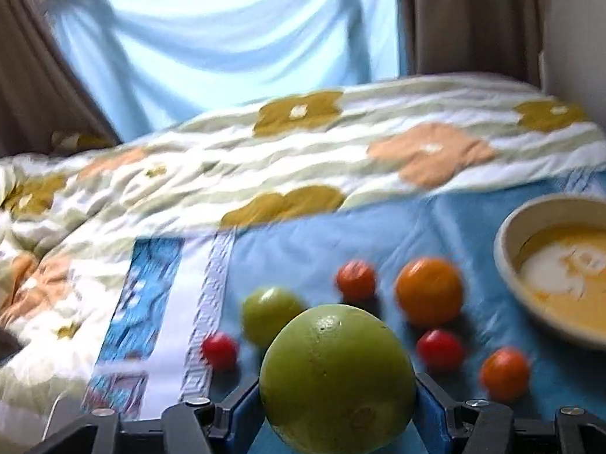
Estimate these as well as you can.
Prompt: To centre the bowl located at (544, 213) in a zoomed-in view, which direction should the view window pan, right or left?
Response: right

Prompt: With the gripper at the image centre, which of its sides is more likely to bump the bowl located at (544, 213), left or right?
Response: right

